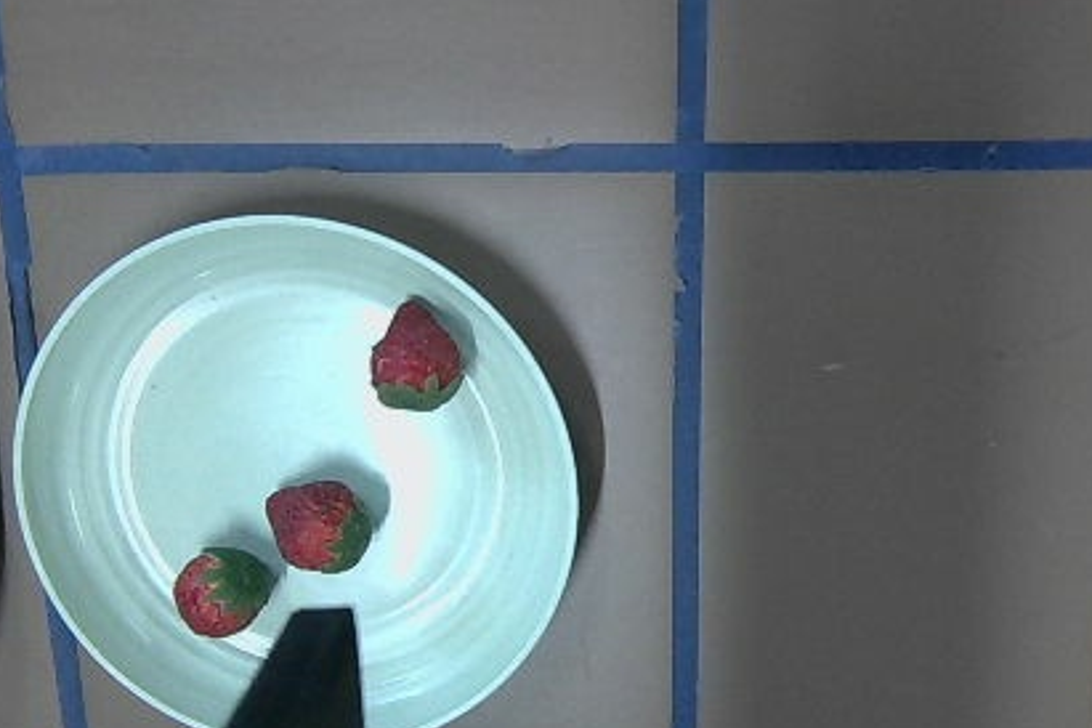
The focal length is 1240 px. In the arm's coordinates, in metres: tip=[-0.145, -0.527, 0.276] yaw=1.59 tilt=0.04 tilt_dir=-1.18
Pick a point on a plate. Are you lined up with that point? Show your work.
Plate: pixel (197, 386)
Going straight down, the gripper lands at: (719, 275)
Offset right in the image ≈ -0.183 m
Offset up in the image ≈ -0.036 m
Image right, in the arm's axes = (cos(yaw), sin(yaw)) = (cos(1.59), sin(1.59)) = (-0.019, 1.000)
Image up, in the arm's axes = (-sin(yaw), cos(yaw)) = (-1.000, -0.019)
Move = offset right * image right + offset up * image up = -0.183 * (-0.019, 1.000) + (-0.036) * (-1.000, -0.019) = (0.039, -0.182) m
Goal = tip + move = (-0.145, -0.527) + (0.039, -0.182) = (-0.106, -0.709) m
Length of the move = sqrt(0.039^2 + (-0.182)^2) = 0.186 m
Lined up (within 0.02 m)? 0.186 >= 0.02, so no
